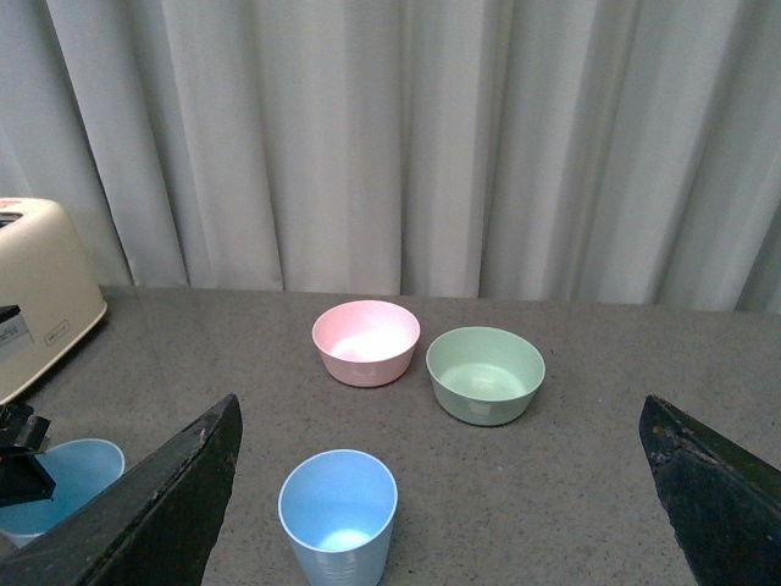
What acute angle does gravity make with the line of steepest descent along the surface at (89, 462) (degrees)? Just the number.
19
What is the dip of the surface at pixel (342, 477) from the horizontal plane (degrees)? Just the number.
83
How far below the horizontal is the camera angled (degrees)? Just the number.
29
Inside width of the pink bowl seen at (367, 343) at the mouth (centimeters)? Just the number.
11.4
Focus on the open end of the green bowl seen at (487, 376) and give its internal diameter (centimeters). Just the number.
11.5
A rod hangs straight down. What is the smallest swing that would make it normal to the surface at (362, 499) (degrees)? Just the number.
83
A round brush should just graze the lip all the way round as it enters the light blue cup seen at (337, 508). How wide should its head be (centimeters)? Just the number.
7.4
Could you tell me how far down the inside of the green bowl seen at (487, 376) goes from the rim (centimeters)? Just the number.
4.5
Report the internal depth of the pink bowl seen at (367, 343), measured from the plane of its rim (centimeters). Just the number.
4.4
